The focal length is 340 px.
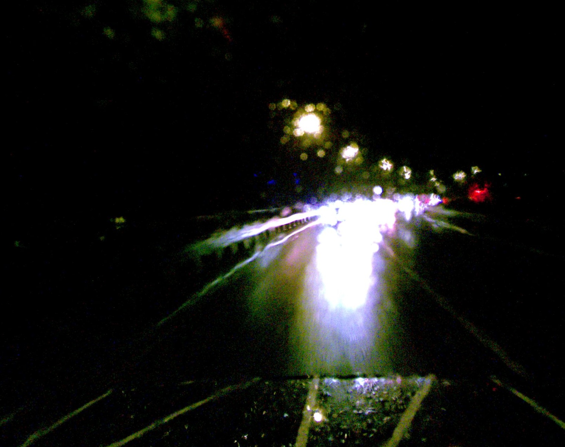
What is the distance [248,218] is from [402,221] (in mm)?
10521

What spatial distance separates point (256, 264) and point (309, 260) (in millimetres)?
1452

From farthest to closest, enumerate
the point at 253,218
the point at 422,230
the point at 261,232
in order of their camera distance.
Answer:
the point at 253,218, the point at 422,230, the point at 261,232

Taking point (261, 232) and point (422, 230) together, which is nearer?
point (261, 232)

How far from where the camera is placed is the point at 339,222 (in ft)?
68.0

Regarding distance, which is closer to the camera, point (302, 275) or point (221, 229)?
point (302, 275)

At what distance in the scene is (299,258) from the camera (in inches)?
398

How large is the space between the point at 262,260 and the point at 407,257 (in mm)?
4127

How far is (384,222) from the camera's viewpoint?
23773 millimetres

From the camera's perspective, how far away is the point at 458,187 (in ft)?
239

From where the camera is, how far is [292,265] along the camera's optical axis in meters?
8.92

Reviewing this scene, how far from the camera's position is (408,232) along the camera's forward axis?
15759 millimetres

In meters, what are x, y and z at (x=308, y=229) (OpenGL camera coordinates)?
(1.46, -0.34, -19.44)

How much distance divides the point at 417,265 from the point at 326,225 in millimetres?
13016

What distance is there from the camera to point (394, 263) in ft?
28.5

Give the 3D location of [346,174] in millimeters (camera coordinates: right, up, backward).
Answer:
(14656, 11376, -77600)

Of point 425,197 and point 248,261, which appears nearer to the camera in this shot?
point 248,261

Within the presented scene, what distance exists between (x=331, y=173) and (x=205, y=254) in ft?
234

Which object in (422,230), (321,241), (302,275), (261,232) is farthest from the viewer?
(422,230)

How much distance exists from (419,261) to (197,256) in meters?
5.52

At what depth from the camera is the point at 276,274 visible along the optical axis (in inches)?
313

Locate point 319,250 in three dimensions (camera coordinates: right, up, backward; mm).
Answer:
(1240, -903, -11632)

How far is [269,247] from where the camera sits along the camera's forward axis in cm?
1215
